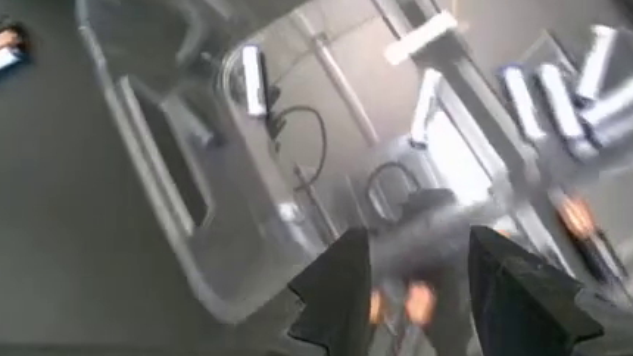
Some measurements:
<question>What's the camera's distance to pixel (161,299)?
a. 53 inches
b. 12 inches
c. 6 inches
d. 25 inches</question>
<answer>b.</answer>
<question>Has pixel (351,166) got more than 5 inches of space between it and the camera?
a. No
b. Yes</question>
<answer>b.</answer>
<question>From where this photo was taken, how far away is pixel (175,203)?
a. 28 inches
b. 15 inches
c. 8 inches
d. 4 inches</question>
<answer>c.</answer>
<question>Give the depth of pixel (530,94) relative to the camera.
a. 10 inches
b. 6 inches</question>
<answer>a.</answer>
<question>How far does pixel (94,75) lie from the point of view of this shot?
a. 13 inches
b. 9 inches</question>
<answer>a.</answer>
<question>Estimate the distance from the camera to pixel (306,111).
a. 12 inches
b. 5 inches</question>
<answer>a.</answer>
<question>What depth does the camera see pixel (365,108) at?
a. 6 inches
b. 11 inches
c. 3 inches
d. 2 inches</question>
<answer>b.</answer>
<question>Checking: how far is pixel (175,203) from pixel (351,166)?
a. 5 inches
b. 3 inches</question>
<answer>a.</answer>
